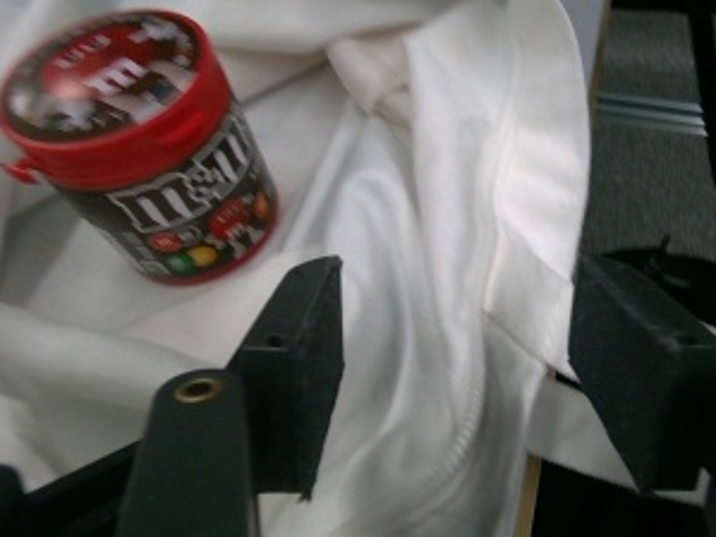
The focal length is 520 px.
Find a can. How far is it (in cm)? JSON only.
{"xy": [120, 116], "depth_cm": 14.0}
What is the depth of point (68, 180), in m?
0.15
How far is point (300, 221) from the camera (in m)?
0.20
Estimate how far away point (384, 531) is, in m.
0.15
